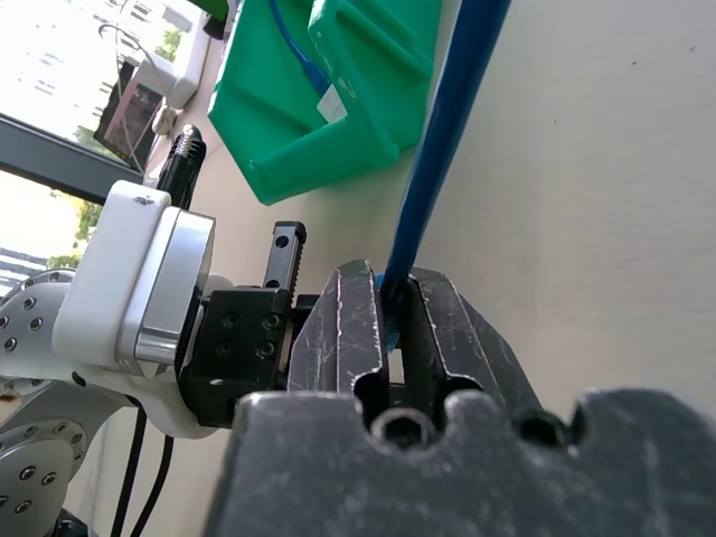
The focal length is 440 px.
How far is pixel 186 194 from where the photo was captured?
0.452ft

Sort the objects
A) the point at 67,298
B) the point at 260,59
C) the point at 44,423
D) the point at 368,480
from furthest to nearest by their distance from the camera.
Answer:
the point at 260,59
the point at 44,423
the point at 67,298
the point at 368,480

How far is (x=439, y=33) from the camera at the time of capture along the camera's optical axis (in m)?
0.242

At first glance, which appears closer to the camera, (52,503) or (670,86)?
(670,86)

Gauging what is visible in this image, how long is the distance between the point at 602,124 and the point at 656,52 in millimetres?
28

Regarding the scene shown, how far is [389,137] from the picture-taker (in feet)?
0.663

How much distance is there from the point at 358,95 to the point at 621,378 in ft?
0.478

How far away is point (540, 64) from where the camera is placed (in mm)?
186

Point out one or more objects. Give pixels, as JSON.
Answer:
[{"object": "blue cable", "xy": [442, 134]}]

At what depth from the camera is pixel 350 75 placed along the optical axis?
7.38 inches

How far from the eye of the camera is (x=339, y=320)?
7.5 centimetres

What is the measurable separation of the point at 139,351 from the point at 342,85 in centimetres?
13.9

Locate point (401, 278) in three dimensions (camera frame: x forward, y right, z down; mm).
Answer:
(89, 10, 2)

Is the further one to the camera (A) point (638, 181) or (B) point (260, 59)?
(B) point (260, 59)

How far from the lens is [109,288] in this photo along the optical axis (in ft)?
0.349

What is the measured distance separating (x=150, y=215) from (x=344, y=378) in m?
0.075

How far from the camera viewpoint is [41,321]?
168 millimetres

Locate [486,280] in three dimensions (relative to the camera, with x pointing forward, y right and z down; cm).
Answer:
(17.5, 5.4, 0.5)
